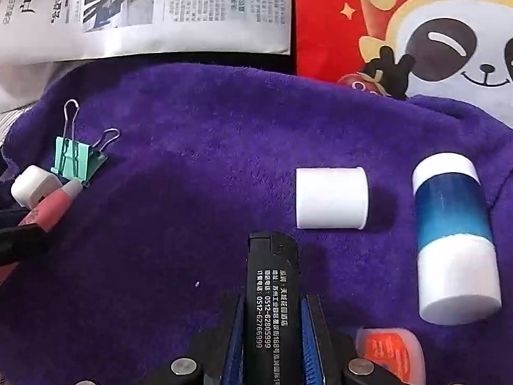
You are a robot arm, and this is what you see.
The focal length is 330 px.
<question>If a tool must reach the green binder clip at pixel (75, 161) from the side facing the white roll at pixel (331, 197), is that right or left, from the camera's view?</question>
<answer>right</answer>
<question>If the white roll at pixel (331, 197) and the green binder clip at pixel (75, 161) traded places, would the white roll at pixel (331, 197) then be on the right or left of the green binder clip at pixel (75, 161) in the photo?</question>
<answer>left</answer>
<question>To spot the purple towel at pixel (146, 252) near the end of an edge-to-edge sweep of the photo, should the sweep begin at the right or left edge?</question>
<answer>right</answer>
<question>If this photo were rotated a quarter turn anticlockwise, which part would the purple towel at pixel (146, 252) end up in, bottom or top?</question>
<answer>bottom</answer>
